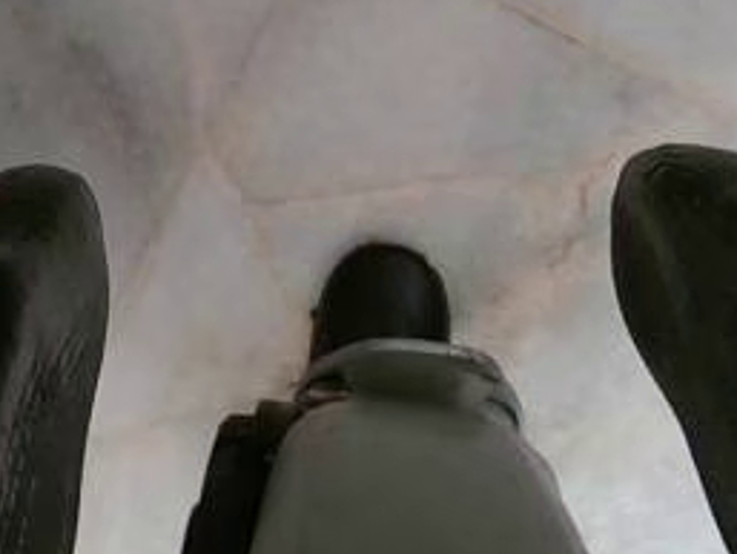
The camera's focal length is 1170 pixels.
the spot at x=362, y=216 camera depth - 63.1 centimetres
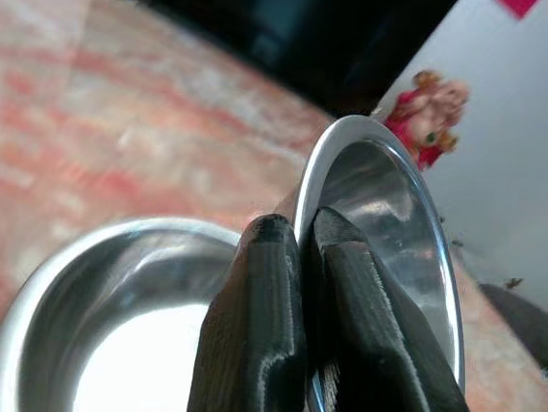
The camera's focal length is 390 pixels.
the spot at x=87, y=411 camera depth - 14.8 centimetres
